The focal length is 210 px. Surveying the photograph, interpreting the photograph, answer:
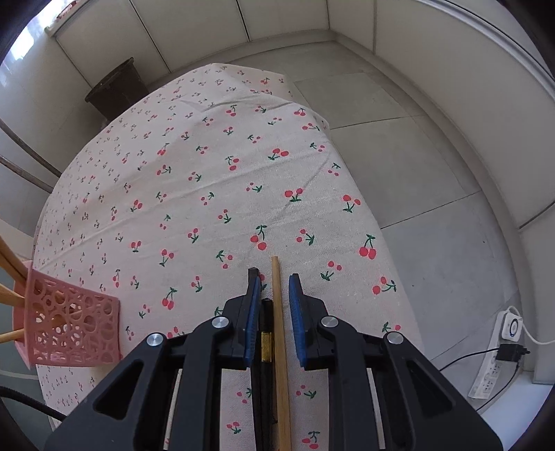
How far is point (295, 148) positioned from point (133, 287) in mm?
187

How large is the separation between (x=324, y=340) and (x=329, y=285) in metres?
0.063

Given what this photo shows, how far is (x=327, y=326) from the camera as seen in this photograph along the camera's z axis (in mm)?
71

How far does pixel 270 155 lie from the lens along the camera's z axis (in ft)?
0.575

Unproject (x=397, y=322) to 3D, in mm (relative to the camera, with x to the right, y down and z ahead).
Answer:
(78, 59, 109)

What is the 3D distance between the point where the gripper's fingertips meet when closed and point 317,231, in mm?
47

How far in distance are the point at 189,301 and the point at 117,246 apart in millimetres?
109

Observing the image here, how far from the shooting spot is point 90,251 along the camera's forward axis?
183 mm

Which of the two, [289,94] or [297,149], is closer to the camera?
[297,149]

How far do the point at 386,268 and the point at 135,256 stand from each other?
0.204 m

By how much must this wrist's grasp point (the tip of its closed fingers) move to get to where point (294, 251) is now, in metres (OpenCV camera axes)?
(0.012, -0.022, 0.012)

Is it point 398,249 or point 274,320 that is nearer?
point 274,320

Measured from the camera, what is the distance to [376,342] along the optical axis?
0.064 m

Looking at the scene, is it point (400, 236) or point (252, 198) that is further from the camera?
point (400, 236)

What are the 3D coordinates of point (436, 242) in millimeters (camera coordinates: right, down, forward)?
(341, 27, 353)

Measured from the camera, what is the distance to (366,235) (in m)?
0.135

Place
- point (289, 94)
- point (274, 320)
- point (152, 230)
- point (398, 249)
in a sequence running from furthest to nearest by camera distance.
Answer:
point (398, 249) → point (289, 94) → point (152, 230) → point (274, 320)

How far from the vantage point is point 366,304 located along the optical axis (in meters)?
0.118

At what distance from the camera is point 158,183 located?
0.186m

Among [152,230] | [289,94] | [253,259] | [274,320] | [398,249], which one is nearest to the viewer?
[274,320]

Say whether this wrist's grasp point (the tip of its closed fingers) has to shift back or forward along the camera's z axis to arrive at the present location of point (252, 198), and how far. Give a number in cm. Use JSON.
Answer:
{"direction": "forward", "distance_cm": 3.3}

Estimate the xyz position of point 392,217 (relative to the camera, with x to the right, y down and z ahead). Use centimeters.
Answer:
(24.5, -2.6, 39.4)

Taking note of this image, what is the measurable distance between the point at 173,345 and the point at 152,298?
9.9 centimetres

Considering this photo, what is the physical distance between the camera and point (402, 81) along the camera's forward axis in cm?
49.1

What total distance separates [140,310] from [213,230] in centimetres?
9.6

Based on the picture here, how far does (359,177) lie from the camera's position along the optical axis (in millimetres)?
441

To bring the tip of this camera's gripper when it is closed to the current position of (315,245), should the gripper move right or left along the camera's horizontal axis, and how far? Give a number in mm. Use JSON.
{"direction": "right", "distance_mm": 27}
